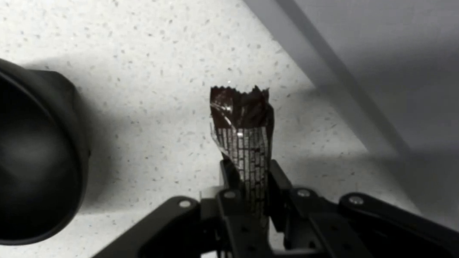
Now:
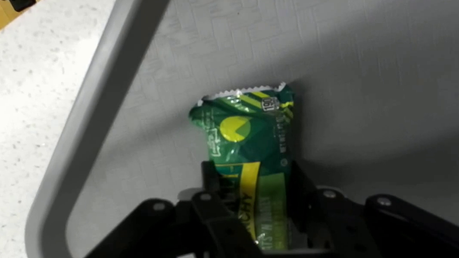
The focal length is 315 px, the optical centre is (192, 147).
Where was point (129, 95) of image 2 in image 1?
out of view
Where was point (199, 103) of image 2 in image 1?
moved
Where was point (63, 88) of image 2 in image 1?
out of view
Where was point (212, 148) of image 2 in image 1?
moved
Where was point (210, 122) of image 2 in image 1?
moved
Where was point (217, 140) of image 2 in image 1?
moved
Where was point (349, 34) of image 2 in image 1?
out of view
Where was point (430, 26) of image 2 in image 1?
out of view
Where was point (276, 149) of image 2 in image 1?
moved
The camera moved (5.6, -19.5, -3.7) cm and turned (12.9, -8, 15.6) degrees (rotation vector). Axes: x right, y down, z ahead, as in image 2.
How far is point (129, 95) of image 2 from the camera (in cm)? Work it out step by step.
Match in image 1: out of view, so can't triangulate
Depth ≈ 18.1 cm
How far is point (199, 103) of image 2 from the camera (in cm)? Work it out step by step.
Match in image 1: it moved, so can't triangulate
Depth ≈ 16.1 cm
